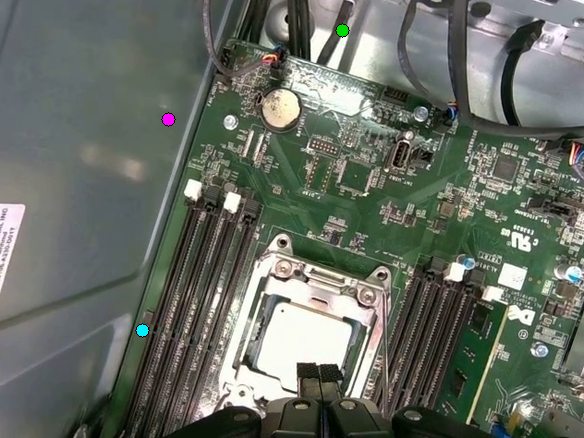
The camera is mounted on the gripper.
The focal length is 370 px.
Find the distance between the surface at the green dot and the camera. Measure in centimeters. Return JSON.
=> {"estimate_cm": 21}
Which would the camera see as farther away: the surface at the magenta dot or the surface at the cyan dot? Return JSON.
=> {"estimate": "surface at the cyan dot"}
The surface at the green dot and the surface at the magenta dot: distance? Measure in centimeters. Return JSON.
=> {"estimate_cm": 11}
